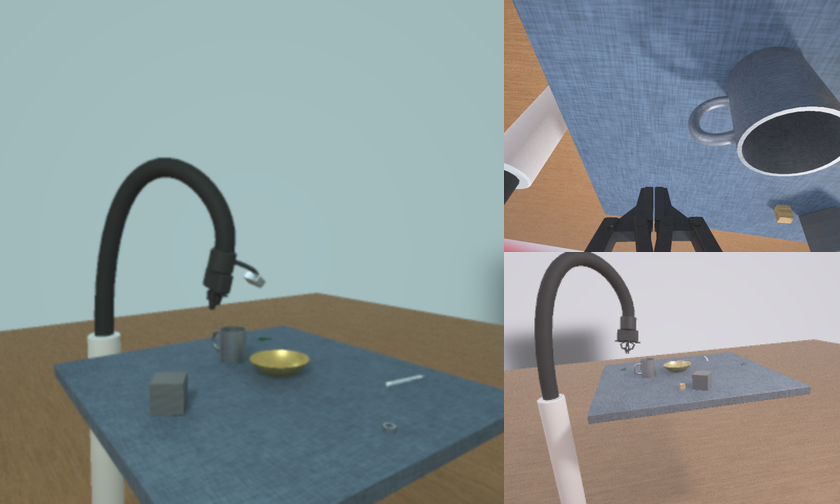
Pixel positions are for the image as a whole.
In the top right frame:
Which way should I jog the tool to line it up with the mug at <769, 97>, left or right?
right

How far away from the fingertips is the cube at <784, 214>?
30.2 centimetres

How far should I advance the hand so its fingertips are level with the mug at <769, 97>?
3.5 centimetres

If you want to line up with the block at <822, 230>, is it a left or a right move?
right

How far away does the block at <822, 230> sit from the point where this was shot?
31.6 centimetres

